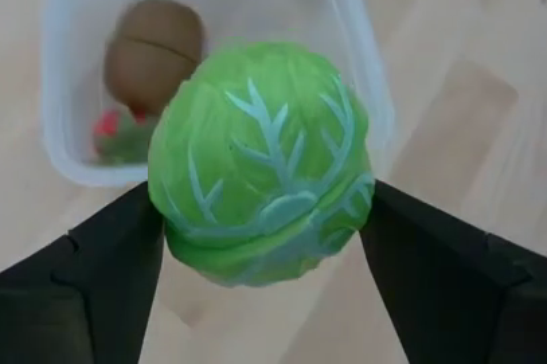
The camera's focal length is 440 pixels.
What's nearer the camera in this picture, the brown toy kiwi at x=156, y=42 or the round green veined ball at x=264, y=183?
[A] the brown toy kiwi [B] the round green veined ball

B

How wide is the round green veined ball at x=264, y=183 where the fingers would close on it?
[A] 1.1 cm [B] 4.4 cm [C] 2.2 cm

B

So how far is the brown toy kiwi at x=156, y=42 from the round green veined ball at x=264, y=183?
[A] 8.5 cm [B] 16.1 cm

B

